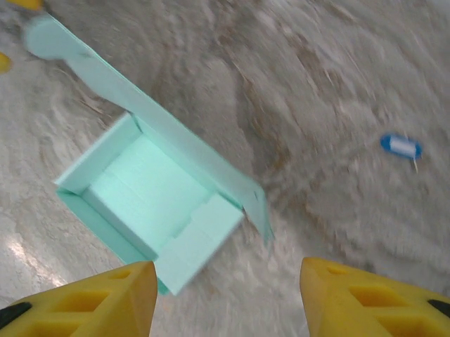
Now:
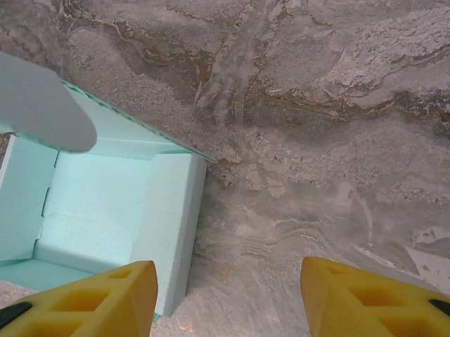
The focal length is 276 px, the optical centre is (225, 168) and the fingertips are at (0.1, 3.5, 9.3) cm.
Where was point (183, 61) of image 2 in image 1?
[272, 145]
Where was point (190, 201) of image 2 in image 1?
[224, 241]
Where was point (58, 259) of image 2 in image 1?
[97, 207]
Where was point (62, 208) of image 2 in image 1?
[121, 174]
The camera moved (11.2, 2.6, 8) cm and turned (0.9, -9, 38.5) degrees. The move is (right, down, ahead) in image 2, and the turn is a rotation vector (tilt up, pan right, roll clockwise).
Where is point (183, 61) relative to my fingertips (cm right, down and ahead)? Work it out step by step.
Match in image 1: (272, 145)
Lens distortion: small
With the camera's turn undone = (272, 145) rotated by (-0.9, 9, -38.5) degrees = (290, 109)
Parallax in x = 290 - 183 = 107 px
Pixels from centre = 290 - 225 = 65 px
Depth = (focal length × move right - pixels from centre × move ahead) / parallax = (276 × 11.2 - 65 × 8) / 107 = (3091.2 - 520) / 107 = 2571.2 / 107 = 24.0 cm
Right of the camera = (x - centre x) × depth / focal length = (183 - 225) × 24.0 / 276 = -3.7 cm
Down from the camera = (y - centre y) × depth / focal length = (61 - 168) × 24.0 / 276 = -9.3 cm
Offset = (right, down, depth) - fingertips = (-3.7, -9.3, 24.0) - (0.1, 3.5, 9.3) = (-3.8, -12.8, 14.7) cm
Between the fingers? no
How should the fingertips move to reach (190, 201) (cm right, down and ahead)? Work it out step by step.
Match in image 1: (224, 241)
Lens distortion: small
With the camera's turn undone = (224, 241) rotated by (-0.9, 9, -38.5) degrees = (313, 217)
Parallax in x = 313 - 190 = 123 px
Pixels from centre = 313 - 225 = 88 px
Depth = (focal length × move right - pixels from centre × move ahead) / parallax = (276 × 11.2 - 88 × 8) / 123 = (3091.2 - 704) / 123 = 2387.2 / 123 = 19.4 cm
Right of the camera = (x - centre x) × depth / focal length = (190 - 225) × 19.4 / 276 = -2.5 cm
Down from the camera = (y - centre y) × depth / focal length = (201 - 168) × 19.4 / 276 = 2.3 cm
Offset = (right, down, depth) - fingertips = (-2.5, 2.3, 19.4) - (0.1, 3.5, 9.3) = (-2.6, -1.2, 10.1) cm
Between the fingers? no
